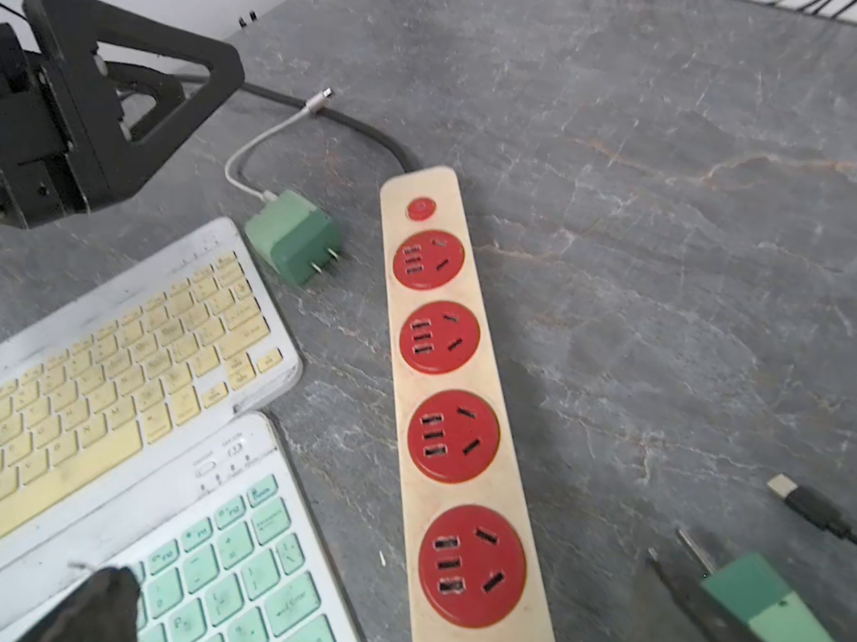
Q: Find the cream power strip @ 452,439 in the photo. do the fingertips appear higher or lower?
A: lower
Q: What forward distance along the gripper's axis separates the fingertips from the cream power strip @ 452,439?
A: roughly 10.3 cm
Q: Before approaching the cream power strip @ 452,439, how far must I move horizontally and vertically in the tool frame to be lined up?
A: right 2.5 cm, then down 5.9 cm
